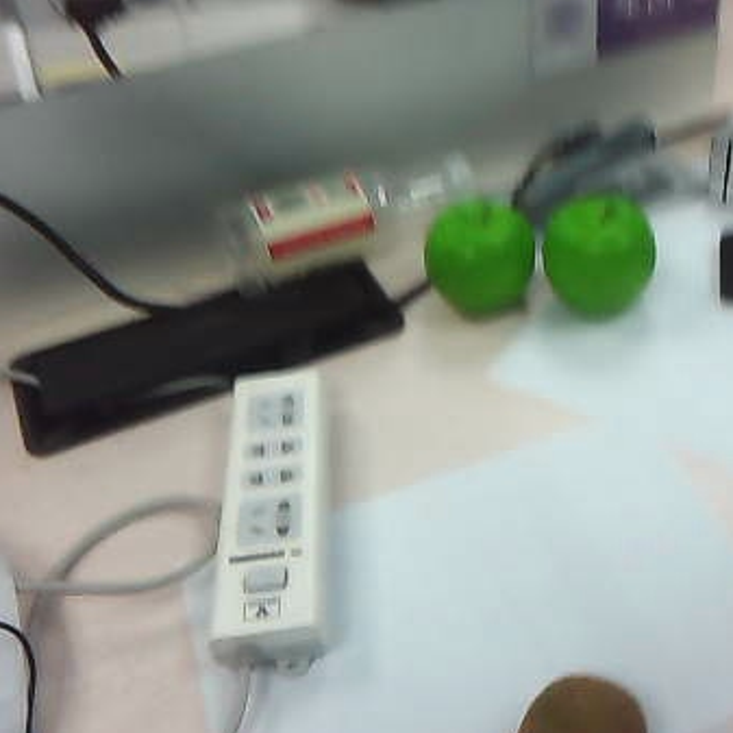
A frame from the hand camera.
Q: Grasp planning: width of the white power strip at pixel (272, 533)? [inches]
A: 2.3 in.
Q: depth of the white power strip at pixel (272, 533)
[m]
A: 0.539 m.
